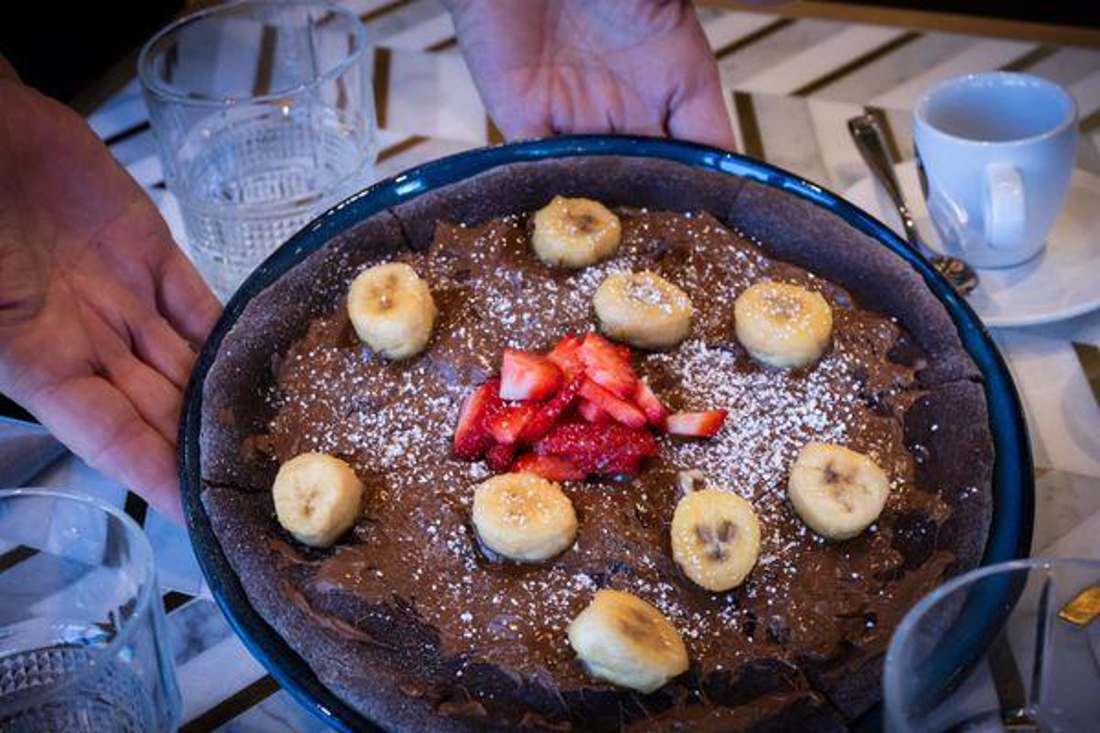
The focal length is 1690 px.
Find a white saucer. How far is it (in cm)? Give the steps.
Location: (1029, 279)
Edges: (846, 196), (1099, 281)
Apparent size = √((1099 - 846)² + (281 - 196)²) = 267 px
Real size ≈ 9.8 cm
Depth = focal length · real size / apparent size = 1690 · 9.8 / 267 = 62.0 cm
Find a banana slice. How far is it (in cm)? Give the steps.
Location: (627, 642)
Edges: (578, 616), (684, 671)
Apparent size = √((684 - 578)² + (671 - 616)²) = 119 px
Real size ≈ 3.4 cm
Depth = focal length · real size / apparent size = 1690 · 3.4 / 119 = 48.3 cm
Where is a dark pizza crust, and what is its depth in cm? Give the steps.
Location: (415, 656)
Edges: (211, 519), (976, 376)
Apparent size = √((976 - 211)² + (519 - 376)²) = 778 px
Real size ≈ 25.0 cm
Depth = focal length · real size / apparent size = 1690 · 25.0 / 778 = 54.3 cm
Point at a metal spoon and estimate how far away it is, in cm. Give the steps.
Location: (893, 191)
Edges: (851, 120), (965, 294)
Apparent size = √((965 - 851)² + (294 - 120)²) = 208 px
Real size ≈ 8.2 cm
Depth = focal length · real size / apparent size = 1690 · 8.2 / 208 = 66.6 cm
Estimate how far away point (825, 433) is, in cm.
55.2
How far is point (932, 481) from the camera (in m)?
0.534
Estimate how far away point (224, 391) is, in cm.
54.7
